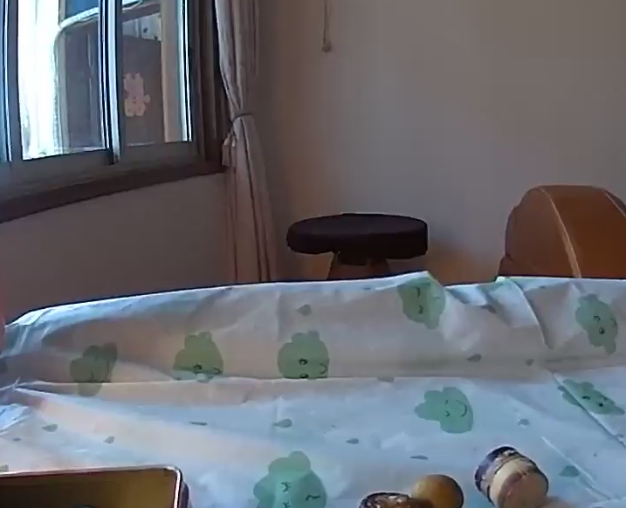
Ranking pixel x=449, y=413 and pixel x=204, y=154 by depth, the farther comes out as pixel x=204, y=154.
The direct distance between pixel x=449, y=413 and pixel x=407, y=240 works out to 1.79 metres.
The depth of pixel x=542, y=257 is 1.56 metres.
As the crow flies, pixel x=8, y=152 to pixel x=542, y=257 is 1.62 metres.
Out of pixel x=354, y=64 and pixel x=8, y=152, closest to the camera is pixel x=8, y=152.
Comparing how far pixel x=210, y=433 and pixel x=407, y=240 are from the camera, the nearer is pixel x=210, y=433.
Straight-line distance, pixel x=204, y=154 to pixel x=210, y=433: 2.16 metres.
